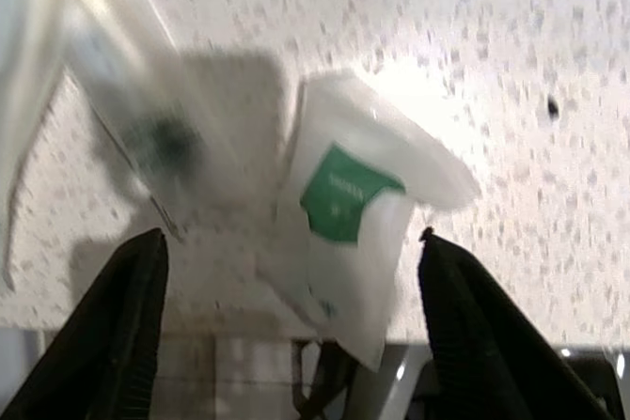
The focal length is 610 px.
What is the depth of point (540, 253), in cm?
22.3
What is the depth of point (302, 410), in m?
1.202
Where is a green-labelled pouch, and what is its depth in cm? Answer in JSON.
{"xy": [347, 220], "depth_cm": 19.1}
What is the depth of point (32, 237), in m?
0.240
